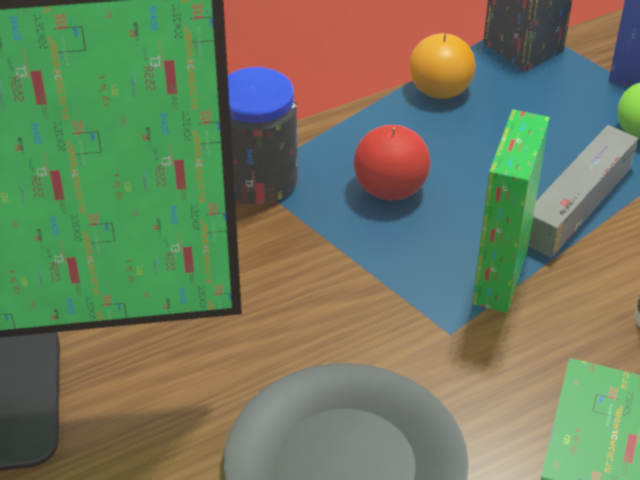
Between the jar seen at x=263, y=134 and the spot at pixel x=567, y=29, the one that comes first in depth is the jar seen at x=263, y=134.
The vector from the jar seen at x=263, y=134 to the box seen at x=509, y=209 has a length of twenty-eight centimetres.
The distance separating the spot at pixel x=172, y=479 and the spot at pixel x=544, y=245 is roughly forty-seven centimetres.
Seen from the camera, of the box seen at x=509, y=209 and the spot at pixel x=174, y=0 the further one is the box seen at x=509, y=209.
